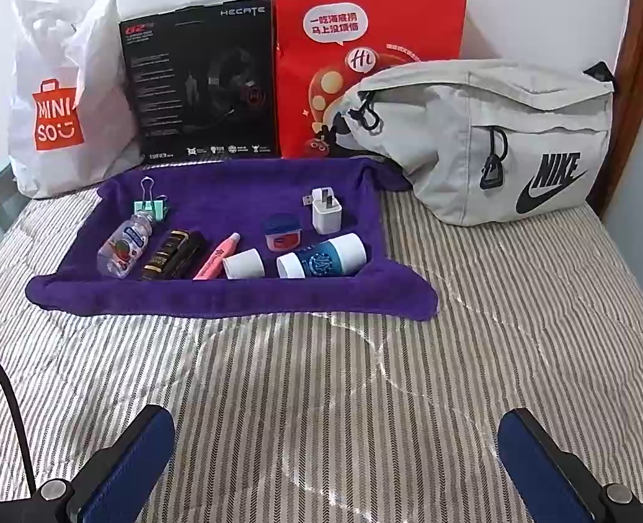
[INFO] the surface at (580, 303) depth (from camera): 33.8 cm
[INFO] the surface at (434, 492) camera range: 21.6 cm
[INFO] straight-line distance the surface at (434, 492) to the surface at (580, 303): 26.1 cm
